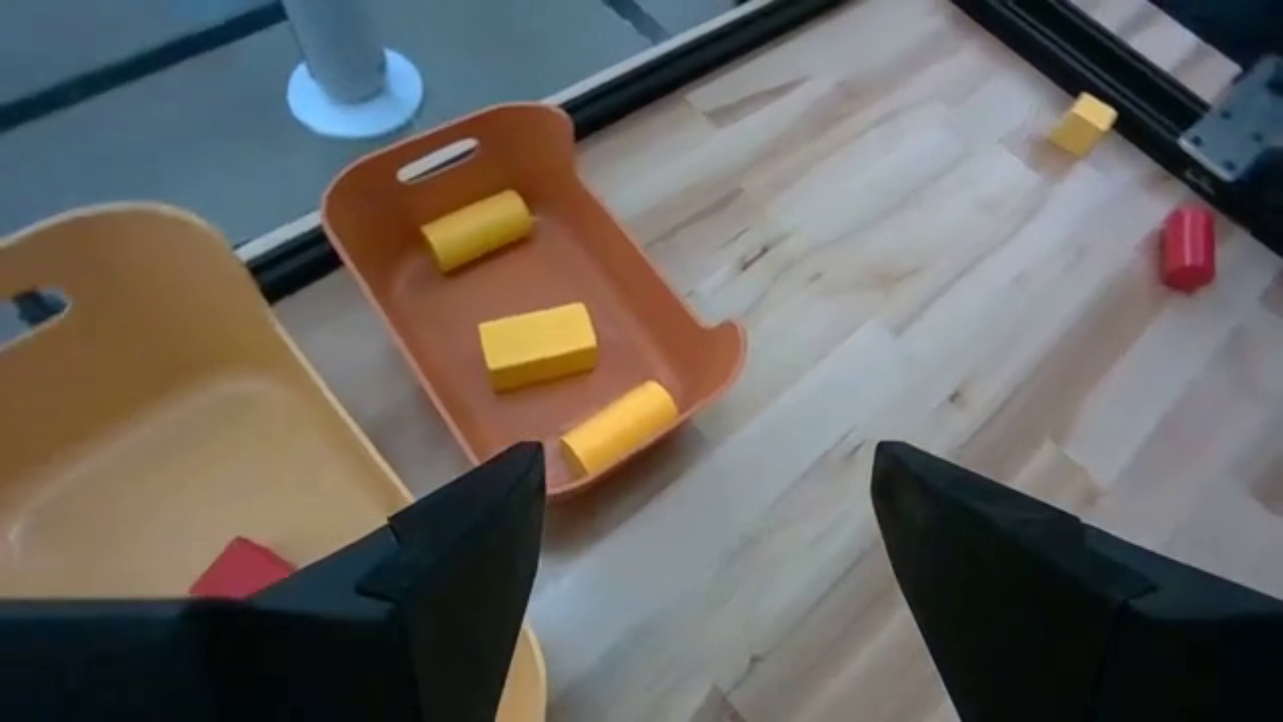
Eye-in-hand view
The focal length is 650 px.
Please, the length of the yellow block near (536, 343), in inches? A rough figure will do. 2
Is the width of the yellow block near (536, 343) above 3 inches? No.
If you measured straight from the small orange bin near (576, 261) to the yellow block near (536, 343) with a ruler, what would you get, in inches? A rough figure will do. 3
